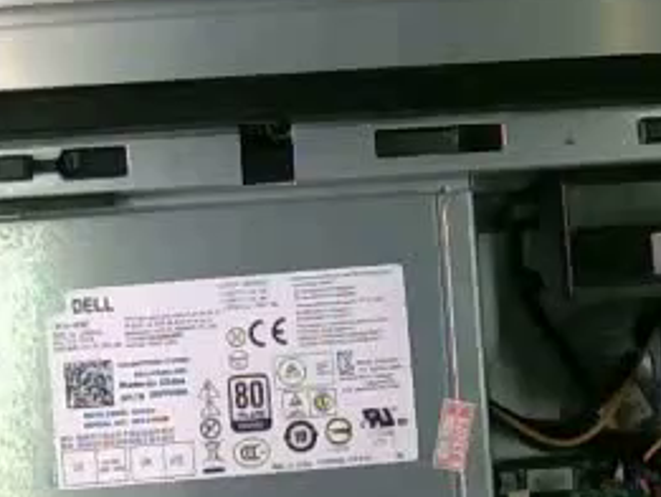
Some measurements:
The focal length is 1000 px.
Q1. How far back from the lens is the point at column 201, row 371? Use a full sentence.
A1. Looking through the camera, the point at column 201, row 371 is about 21.4 cm away.

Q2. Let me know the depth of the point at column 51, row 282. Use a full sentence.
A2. From where the picture was taken, the point at column 51, row 282 is about 21.2 cm away.

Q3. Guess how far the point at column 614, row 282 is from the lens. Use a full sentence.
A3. The depth of the point at column 614, row 282 is 22.3 cm.

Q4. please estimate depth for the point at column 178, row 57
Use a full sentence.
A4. The scene depth at the point at column 178, row 57 is 37.8 cm.

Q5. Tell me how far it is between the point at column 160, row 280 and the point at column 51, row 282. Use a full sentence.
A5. The distance of the point at column 160, row 280 from the point at column 51, row 282 is about 2.3 cm.

